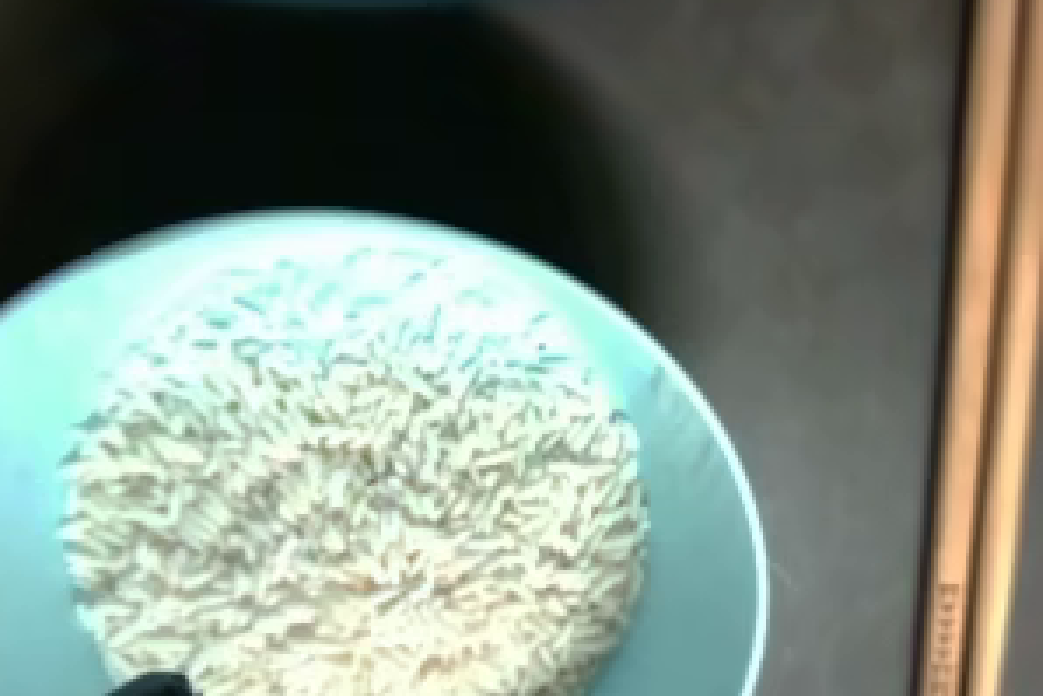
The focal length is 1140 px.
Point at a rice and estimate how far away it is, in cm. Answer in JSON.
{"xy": [351, 529], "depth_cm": 19.2}
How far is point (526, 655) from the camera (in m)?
0.201
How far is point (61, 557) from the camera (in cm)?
17.8
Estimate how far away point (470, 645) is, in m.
0.200
